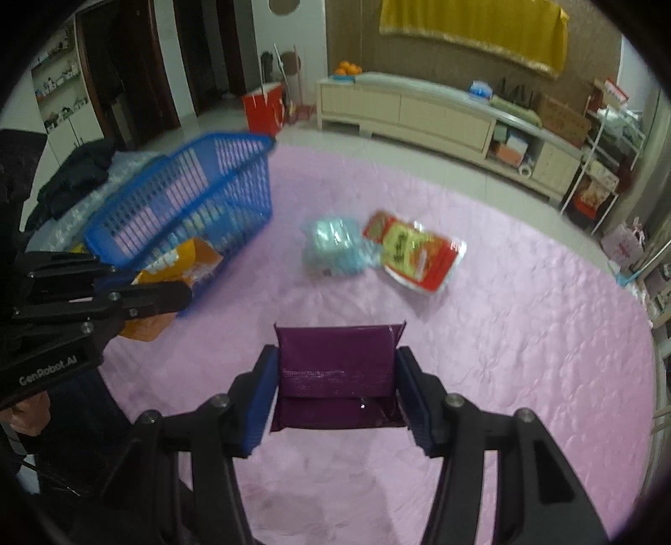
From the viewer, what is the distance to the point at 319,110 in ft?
4.624

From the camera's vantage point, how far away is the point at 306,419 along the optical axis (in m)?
0.096

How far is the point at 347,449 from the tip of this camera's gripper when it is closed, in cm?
12.8

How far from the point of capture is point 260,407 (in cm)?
7.8

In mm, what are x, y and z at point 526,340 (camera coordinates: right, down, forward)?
(230, 67, 243)

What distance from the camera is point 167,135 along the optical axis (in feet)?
6.339

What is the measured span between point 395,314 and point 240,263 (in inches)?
7.90

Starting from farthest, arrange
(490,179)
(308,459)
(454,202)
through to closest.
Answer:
(490,179) → (454,202) → (308,459)

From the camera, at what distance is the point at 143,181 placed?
25.9 centimetres

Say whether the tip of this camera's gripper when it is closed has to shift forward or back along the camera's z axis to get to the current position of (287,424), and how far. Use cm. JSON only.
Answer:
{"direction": "back", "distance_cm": 3.2}

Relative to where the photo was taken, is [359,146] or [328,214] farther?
[359,146]

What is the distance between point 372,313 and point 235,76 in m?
3.736

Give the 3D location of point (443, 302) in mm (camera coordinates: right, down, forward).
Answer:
(122, 21, 278)

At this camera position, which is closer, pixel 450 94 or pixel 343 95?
pixel 450 94

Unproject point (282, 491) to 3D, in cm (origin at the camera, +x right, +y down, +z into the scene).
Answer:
(-4.9, 18.5, 17.0)

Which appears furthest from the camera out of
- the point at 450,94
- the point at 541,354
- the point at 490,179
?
the point at 490,179

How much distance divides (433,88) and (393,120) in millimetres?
324

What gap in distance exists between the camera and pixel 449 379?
0.227 meters

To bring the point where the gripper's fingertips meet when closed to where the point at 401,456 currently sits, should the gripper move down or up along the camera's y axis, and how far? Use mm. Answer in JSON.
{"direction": "down", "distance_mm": 118}

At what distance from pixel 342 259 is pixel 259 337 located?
124mm

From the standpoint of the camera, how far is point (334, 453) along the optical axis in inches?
7.58

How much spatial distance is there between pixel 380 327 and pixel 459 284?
8.61 inches

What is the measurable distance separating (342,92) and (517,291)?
59.91 inches

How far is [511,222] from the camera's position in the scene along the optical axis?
360mm

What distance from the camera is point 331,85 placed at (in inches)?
47.98

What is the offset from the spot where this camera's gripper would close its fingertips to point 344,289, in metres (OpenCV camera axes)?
(0.008, -0.031, 0.161)

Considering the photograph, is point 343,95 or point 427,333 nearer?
point 427,333
